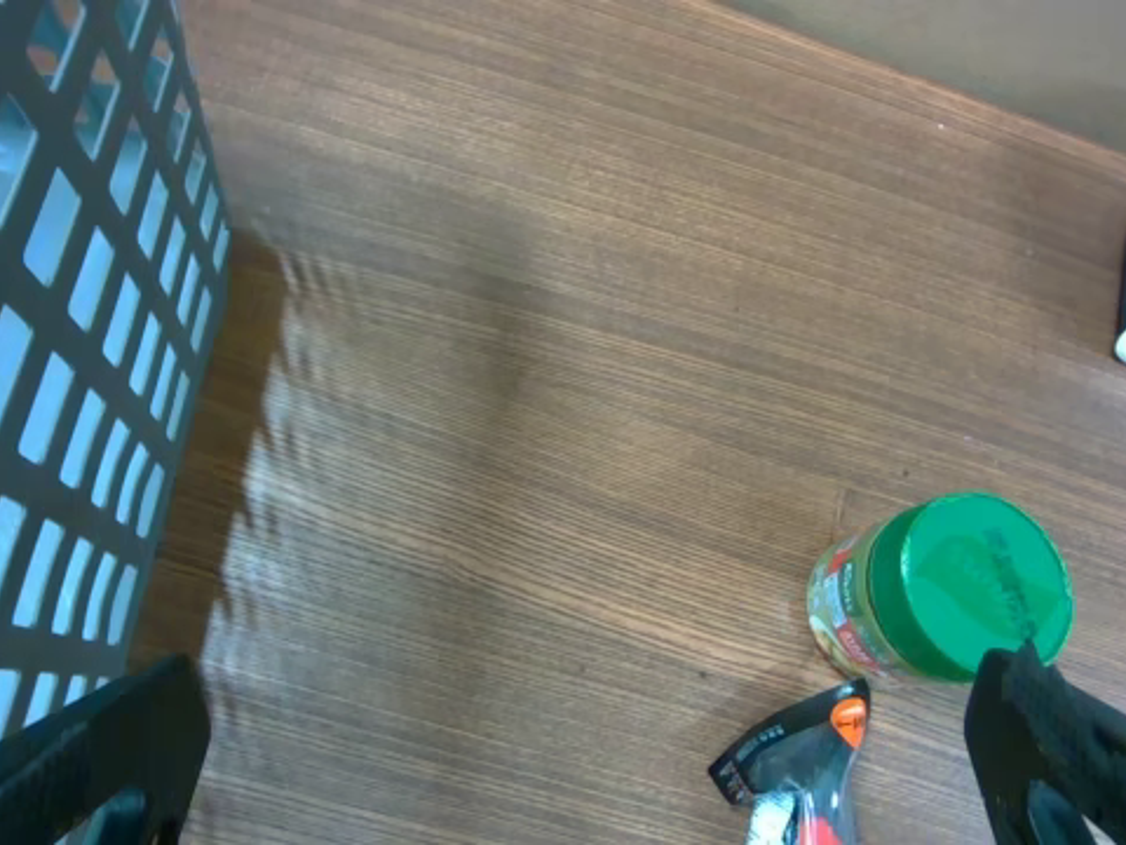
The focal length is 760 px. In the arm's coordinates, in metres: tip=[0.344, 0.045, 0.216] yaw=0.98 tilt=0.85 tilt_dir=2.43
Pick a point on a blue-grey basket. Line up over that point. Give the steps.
Blue-grey basket: at (34, 224)
Going straight down, the gripper lands at: (507, 719)
Error right in the picture ≈ -0.118 m
Error up in the picture ≈ 0.099 m
Picture right, in the arm's axes = (cos(yaw), sin(yaw)) = (cos(0.98), sin(0.98)) = (0.557, 0.830)
Picture up, in the arm's axes = (-sin(yaw), cos(yaw)) = (-0.830, 0.557)
Move = error right × picture right + error up × picture up = -0.118 × (0.557, 0.830) + 0.099 × (-0.830, 0.557) = (-0.148, -0.043) m
Target = tip + move = (0.344, 0.045) + (-0.148, -0.043) = (0.196, 0.002) m
Distance to move = √((-0.148)² + (-0.043)²) = 0.154 m
Lined up before the move (within 0.02 m)? 0.154 ≥ 0.02, so no
